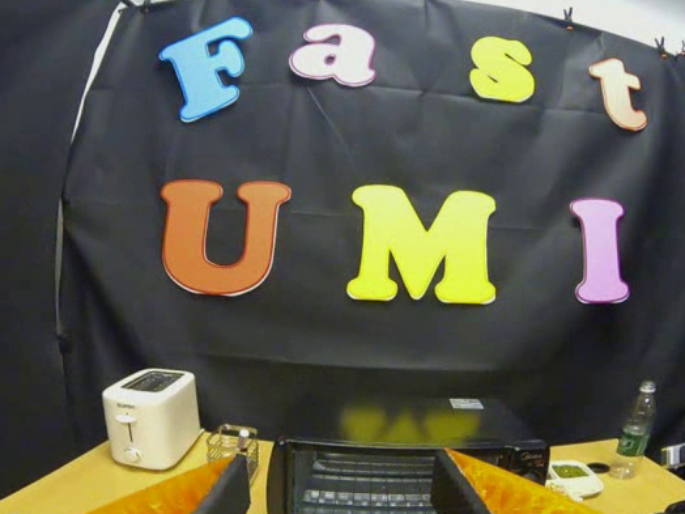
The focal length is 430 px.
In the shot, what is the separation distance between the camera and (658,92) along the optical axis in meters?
0.861

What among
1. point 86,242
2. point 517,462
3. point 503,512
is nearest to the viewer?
point 503,512

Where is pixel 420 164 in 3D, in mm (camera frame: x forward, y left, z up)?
(884, -169, 232)

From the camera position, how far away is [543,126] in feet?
2.907

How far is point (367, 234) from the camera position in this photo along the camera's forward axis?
2.849 feet

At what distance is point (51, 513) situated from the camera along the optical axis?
1.104ft

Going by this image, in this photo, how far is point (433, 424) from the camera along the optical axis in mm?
457

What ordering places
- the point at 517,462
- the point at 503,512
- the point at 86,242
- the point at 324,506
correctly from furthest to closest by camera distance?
the point at 86,242 > the point at 324,506 > the point at 517,462 > the point at 503,512

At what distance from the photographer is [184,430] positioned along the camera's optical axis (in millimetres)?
624

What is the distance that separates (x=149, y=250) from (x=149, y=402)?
0.446 meters

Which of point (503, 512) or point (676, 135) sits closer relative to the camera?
point (503, 512)

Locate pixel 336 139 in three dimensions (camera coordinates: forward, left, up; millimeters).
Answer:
(895, 13, 298)

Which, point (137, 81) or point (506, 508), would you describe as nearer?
point (506, 508)

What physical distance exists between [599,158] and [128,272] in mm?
1154

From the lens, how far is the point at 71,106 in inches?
31.09

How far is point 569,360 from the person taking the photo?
815 mm

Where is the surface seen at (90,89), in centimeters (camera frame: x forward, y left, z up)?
(84.9, 64.3, 49.8)

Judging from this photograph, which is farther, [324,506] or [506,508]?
[324,506]

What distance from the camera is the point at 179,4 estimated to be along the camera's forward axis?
927mm

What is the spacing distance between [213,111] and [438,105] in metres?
0.528

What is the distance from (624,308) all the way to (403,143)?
68.2 centimetres

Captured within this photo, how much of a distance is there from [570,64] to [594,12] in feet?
1.202

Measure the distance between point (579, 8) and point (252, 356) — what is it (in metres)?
1.492
